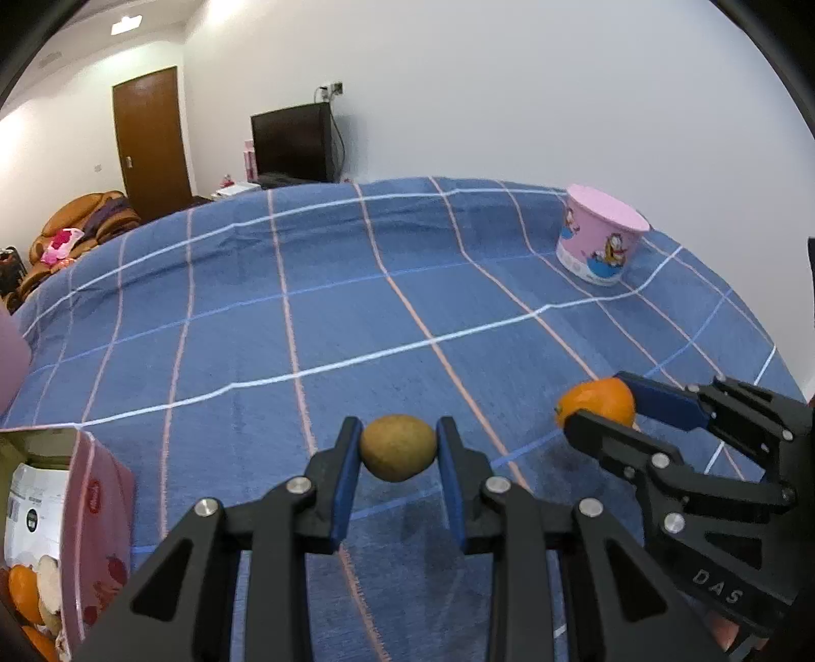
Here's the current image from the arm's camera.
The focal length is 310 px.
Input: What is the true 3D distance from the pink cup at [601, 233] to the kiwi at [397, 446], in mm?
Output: They're about 287 millimeters apart.
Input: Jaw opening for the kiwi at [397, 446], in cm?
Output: About 2.7 centimeters, judging by the image.
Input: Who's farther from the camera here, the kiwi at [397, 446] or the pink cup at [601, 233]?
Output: The pink cup is further away.
